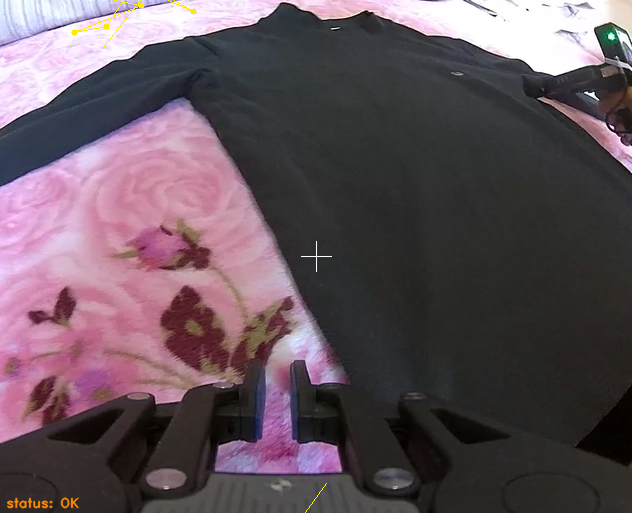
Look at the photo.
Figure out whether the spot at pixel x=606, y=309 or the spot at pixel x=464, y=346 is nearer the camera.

The spot at pixel x=464, y=346.

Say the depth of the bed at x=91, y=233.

203 mm.

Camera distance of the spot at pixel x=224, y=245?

212 mm.

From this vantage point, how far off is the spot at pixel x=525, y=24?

850 mm.

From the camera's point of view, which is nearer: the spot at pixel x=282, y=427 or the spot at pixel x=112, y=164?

The spot at pixel x=282, y=427.

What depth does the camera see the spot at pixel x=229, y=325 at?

178 mm.

